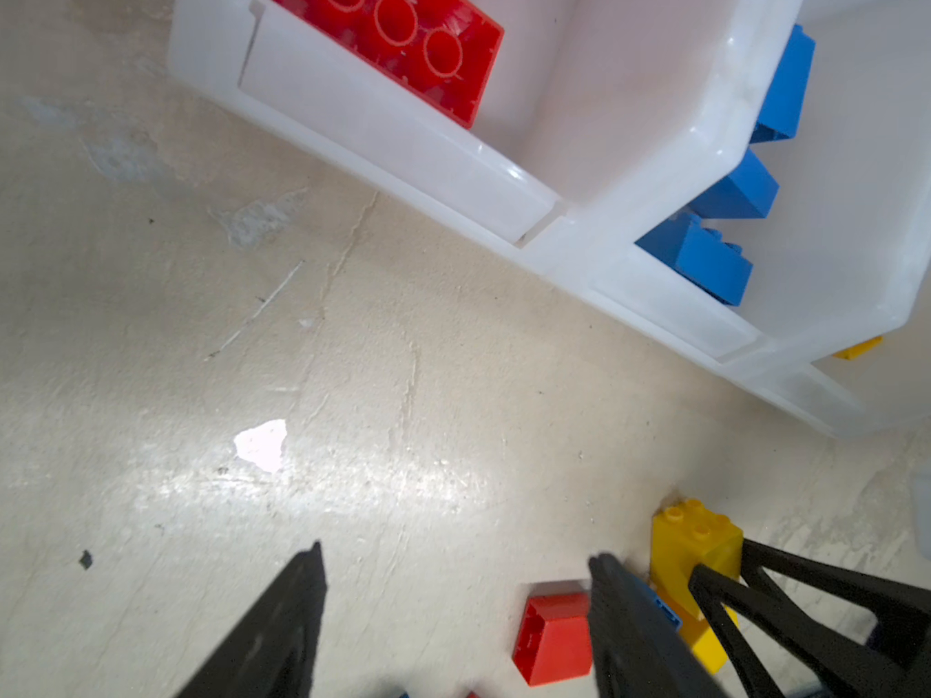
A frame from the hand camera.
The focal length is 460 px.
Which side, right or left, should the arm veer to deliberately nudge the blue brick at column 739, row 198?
Right.

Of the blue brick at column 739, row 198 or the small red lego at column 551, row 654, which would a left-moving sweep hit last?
The small red lego.

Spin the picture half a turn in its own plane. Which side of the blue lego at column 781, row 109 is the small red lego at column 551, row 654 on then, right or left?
Right.

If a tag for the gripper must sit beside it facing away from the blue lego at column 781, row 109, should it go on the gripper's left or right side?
Left.

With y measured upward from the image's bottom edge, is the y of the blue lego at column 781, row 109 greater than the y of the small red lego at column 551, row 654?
Yes.

